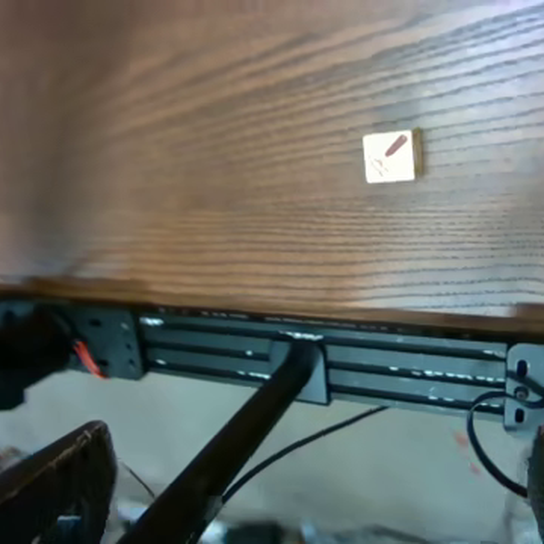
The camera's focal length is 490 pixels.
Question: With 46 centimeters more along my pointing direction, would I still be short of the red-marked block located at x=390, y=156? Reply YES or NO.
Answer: NO

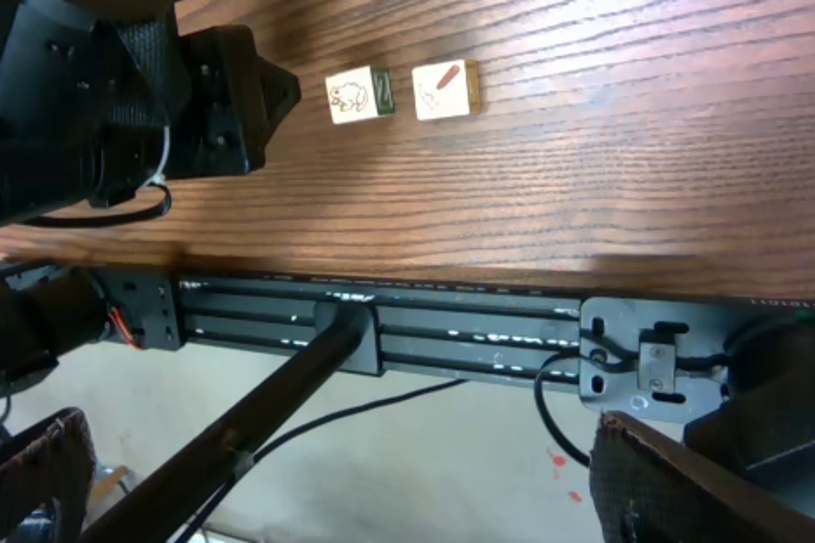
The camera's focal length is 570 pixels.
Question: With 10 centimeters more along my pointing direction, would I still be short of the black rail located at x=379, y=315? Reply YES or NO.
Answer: YES

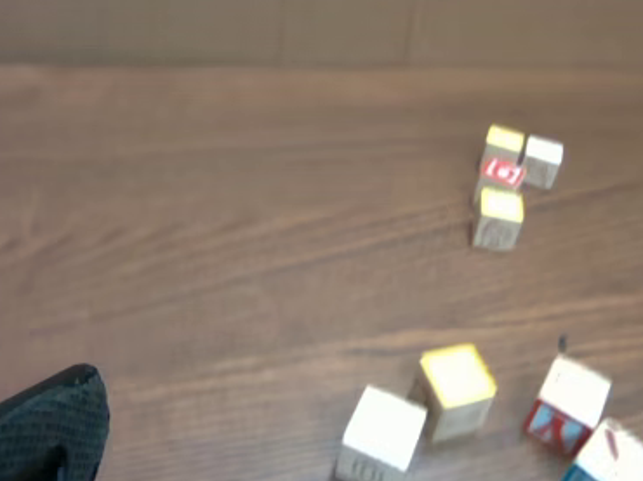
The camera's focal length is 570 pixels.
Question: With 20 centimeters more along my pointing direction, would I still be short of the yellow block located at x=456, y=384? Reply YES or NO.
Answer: NO

